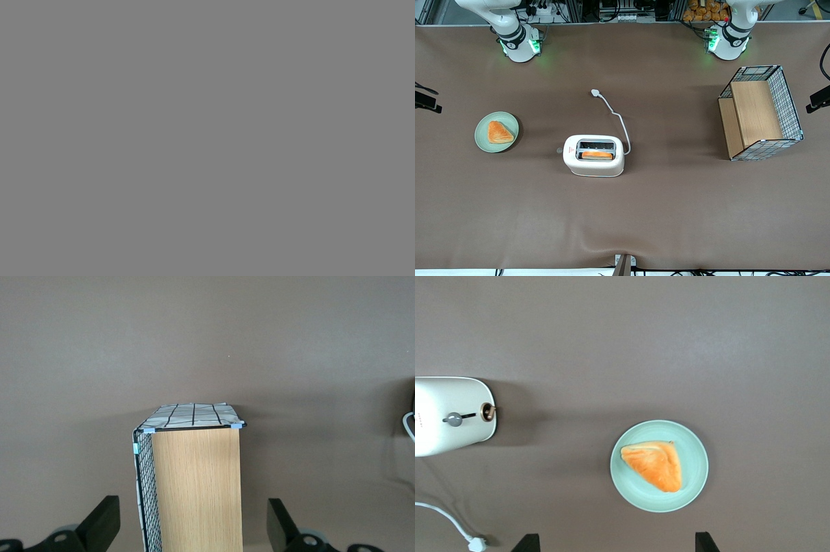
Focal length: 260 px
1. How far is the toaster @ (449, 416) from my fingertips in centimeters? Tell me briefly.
41.8cm.
